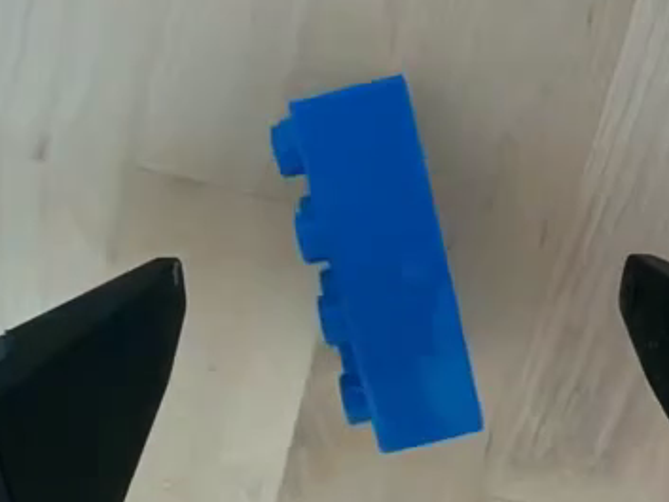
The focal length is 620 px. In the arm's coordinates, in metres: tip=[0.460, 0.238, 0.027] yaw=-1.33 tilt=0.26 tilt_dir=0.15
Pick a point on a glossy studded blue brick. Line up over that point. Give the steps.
Glossy studded blue brick: at (379, 268)
Where the gripper would land: (403, 294)
Offset right in the picture ≈ -0.005 m
Offset up in the picture ≈ 0.006 m
Picture right, in the arm's axes = (cos(yaw), sin(yaw)) = (cos(-1.33), sin(-1.33)) = (0.238, -0.971)
Picture up, in the arm's axes = (-sin(yaw), cos(yaw)) = (0.971, 0.238)
Move = offset right × picture right + offset up × picture up = -0.005 × (0.238, -0.971) + 0.006 × (0.971, 0.238) = (0.005, 0.006) m
Goal = tip + move = (0.460, 0.238) + (0.005, 0.006) = (0.465, 0.244) m
Length of the move = √(0.005² + 0.006²) = 0.008 m
Lined up to begin with (within 0.02 m)? 0.008 < 0.02, so yes
